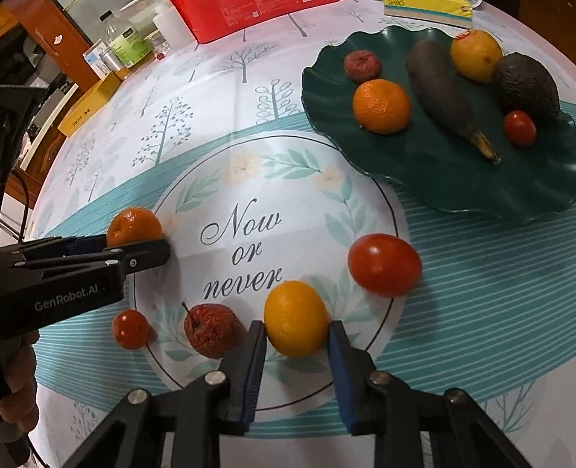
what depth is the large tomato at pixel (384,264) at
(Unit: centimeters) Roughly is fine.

about 11 centimeters

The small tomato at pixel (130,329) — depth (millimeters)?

about 139 millimeters

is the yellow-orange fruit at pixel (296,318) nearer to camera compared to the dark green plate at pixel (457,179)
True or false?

true

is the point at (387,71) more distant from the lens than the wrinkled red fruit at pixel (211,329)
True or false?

true

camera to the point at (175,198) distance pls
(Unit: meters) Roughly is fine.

about 0.20 meters

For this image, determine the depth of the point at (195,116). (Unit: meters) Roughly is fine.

about 0.25 meters

